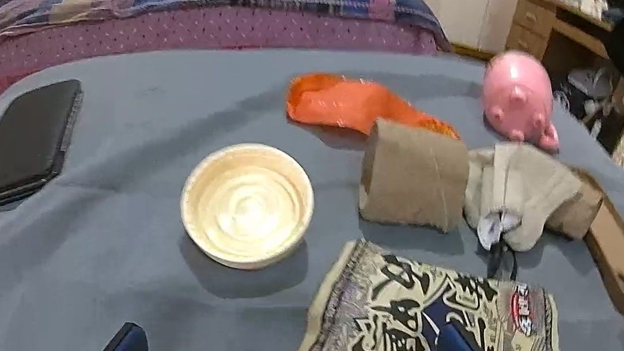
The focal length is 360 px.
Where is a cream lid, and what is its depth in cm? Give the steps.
Position in the image: (248, 204)
Opposite edges: (180, 206), (314, 206)
Span in pixels = 314 − 180 = 134 px
Physical span ≈ 6.2 cm
Distance = focal length × physical span ÷ span in pixels = 360 × 6.2 ÷ 134 = 16.7 cm
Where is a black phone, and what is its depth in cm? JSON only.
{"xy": [26, 142], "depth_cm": 20.4}
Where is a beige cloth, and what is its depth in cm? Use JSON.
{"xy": [521, 194], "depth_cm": 17.6}
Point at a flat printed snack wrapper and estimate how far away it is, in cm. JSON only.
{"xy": [428, 349], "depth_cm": 11.9}
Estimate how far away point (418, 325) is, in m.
0.12
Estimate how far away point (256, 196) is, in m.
0.17
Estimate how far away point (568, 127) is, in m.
0.33
